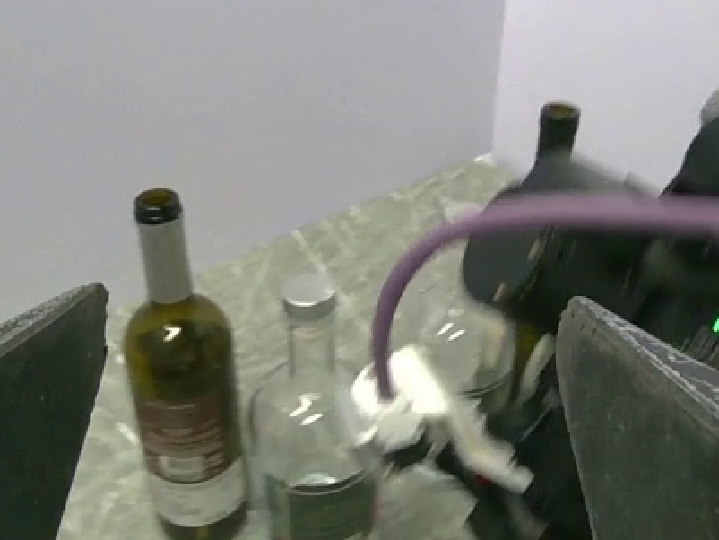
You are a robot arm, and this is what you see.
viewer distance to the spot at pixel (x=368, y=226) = 99cm.
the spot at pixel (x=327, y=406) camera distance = 52cm.
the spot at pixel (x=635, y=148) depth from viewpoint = 97cm.
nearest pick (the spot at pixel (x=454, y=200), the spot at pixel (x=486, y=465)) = The spot at pixel (x=486, y=465).
